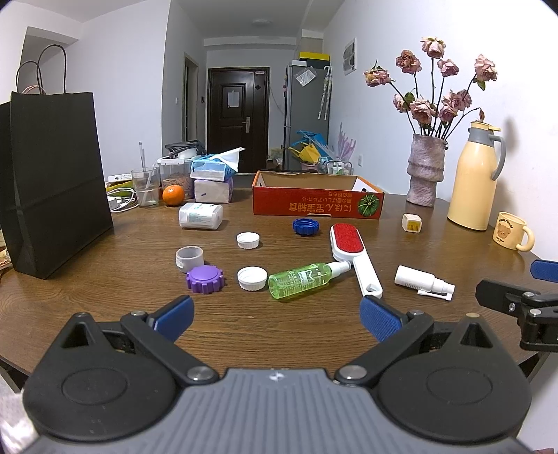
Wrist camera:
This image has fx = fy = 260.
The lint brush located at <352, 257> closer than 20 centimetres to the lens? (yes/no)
no

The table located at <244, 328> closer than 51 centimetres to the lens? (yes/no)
yes

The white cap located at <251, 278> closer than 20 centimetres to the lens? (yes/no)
no

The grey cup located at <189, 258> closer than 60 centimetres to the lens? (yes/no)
yes

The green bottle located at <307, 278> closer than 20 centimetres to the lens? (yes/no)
no

